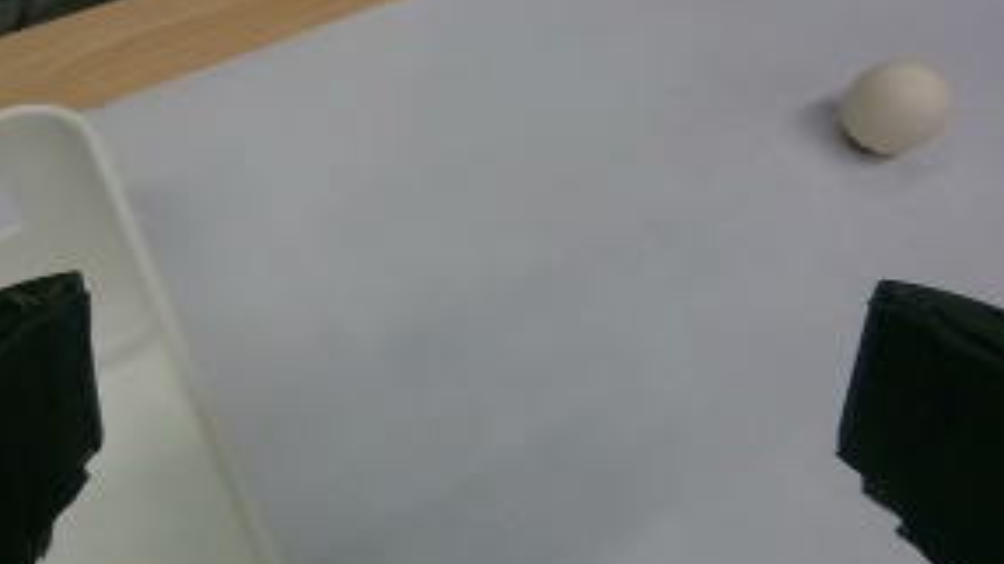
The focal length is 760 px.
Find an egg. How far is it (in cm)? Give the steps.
Position in the image: (900, 103)
Edge pixels: (874, 65), (917, 150)
Span in the image = √((917 - 874)² + (150 - 65)²) = 95 px
Physical span ≈ 4.0 cm
Distance = focal length × physical span / span in the image = 760 × 4.0 / 95 = 32.0 cm
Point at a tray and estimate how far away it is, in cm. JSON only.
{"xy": [78, 229], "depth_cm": 24.7}
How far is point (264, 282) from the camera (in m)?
0.295
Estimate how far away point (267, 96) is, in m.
0.351
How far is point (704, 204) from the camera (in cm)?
32.0
